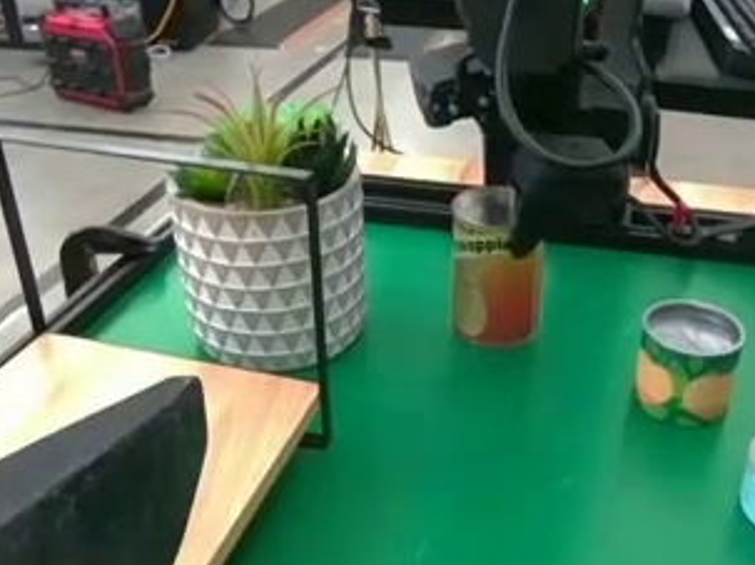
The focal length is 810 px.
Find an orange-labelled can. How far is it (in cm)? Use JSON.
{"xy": [494, 294], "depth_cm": 58.8}
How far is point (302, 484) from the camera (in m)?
0.474
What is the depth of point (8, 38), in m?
4.287
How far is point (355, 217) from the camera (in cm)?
56.4
